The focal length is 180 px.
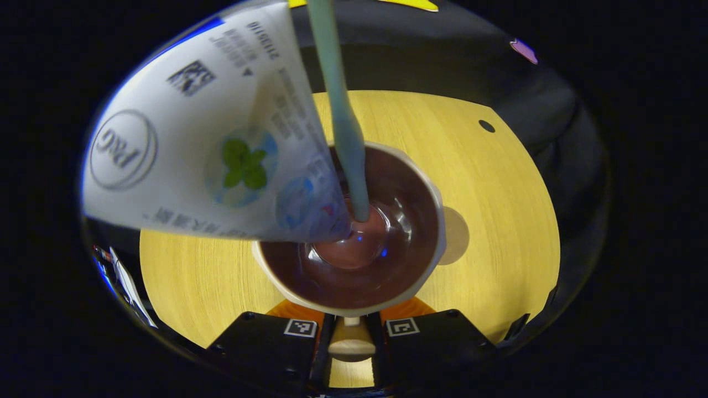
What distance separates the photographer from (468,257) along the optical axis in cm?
25.9

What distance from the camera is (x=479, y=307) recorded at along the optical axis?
0.217 m

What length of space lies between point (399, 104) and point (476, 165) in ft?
0.872

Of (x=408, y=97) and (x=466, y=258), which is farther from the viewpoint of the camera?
(x=408, y=97)

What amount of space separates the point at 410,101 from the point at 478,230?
40.3 centimetres

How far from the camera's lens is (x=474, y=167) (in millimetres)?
331

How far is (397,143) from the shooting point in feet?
1.148

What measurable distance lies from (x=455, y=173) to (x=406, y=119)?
19.1cm

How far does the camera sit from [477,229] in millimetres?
278

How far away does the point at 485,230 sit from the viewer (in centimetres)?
27.6

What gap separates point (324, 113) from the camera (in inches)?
13.66

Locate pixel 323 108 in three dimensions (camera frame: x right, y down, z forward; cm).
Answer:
(-6.2, -24.5, 34.8)

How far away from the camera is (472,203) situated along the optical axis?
29.7 centimetres

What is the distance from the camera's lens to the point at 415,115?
1.251 ft

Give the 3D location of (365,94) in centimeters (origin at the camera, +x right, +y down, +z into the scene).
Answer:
(4.0, -33.6, 39.7)

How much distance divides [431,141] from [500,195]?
0.222 m

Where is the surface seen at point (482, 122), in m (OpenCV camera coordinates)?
(0.398, -0.277, 0.373)

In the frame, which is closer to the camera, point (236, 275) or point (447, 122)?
point (236, 275)

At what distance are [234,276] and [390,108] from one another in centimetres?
54.2

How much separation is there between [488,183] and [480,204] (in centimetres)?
7.4
